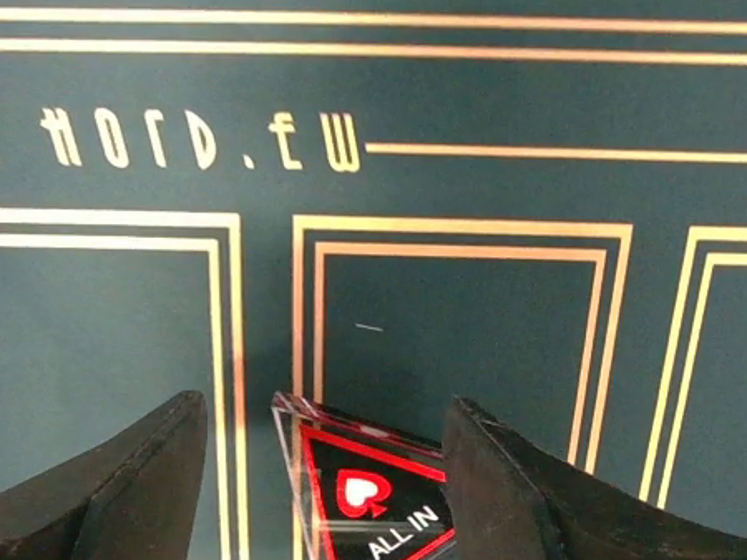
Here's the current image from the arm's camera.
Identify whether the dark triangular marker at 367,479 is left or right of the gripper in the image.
right
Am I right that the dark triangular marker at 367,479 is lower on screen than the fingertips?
yes
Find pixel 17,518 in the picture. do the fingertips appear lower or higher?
higher
